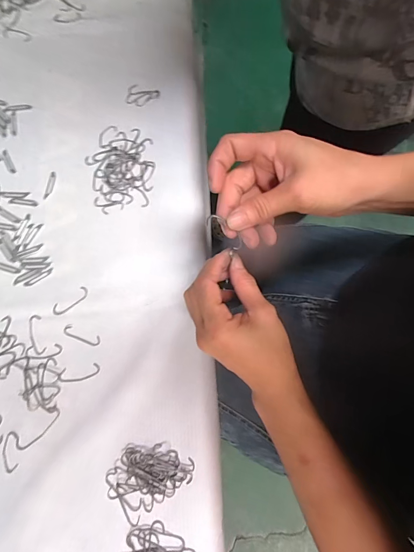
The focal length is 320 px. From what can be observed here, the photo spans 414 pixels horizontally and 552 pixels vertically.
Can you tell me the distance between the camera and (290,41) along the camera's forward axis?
426 millimetres

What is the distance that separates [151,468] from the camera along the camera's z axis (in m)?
0.302

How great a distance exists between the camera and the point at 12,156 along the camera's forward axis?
1.235 feet

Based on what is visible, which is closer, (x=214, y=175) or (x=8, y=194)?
(x=214, y=175)

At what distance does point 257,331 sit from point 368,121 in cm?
34.9

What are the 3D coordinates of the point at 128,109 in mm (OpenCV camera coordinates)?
(-96, -204, 391)

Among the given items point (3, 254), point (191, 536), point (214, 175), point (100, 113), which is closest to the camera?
point (214, 175)

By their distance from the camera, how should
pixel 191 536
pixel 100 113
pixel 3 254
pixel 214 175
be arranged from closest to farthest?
pixel 214 175 → pixel 191 536 → pixel 3 254 → pixel 100 113

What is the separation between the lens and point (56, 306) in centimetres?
34.0

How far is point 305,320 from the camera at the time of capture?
0.349m

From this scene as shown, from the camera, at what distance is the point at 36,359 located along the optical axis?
0.328m

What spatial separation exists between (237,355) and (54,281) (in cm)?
21.9

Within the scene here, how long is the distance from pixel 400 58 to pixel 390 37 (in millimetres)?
30

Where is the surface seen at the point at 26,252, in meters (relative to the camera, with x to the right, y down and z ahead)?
(-0.198, -0.026, 0.350)

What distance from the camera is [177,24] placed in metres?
0.417

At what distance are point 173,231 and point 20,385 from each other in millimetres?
222

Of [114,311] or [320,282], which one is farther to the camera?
[320,282]

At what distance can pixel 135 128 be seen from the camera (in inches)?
15.09

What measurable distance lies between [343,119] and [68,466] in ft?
1.719

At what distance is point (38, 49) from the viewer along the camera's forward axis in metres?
0.406

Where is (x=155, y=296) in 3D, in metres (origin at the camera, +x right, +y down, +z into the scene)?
(-0.055, 0.022, 0.341)

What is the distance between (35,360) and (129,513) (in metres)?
0.173
